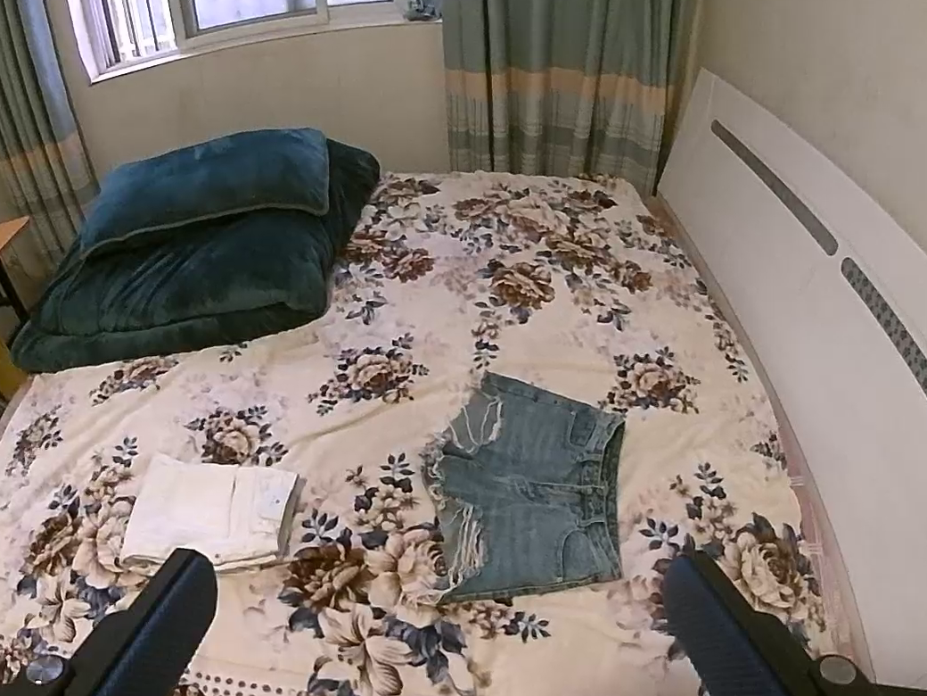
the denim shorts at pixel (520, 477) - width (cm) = 31.7
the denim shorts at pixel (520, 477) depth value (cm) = 90.0
